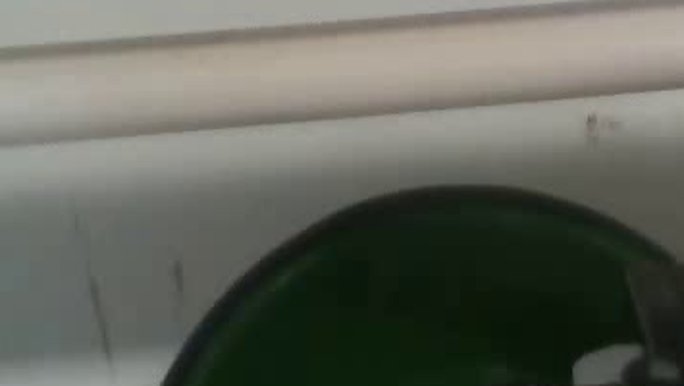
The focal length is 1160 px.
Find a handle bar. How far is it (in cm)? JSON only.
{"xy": [422, 60], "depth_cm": 22.6}
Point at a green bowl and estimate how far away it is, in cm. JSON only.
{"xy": [367, 350], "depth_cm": 32.1}
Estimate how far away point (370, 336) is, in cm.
32.0
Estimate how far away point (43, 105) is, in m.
0.218
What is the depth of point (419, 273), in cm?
31.6
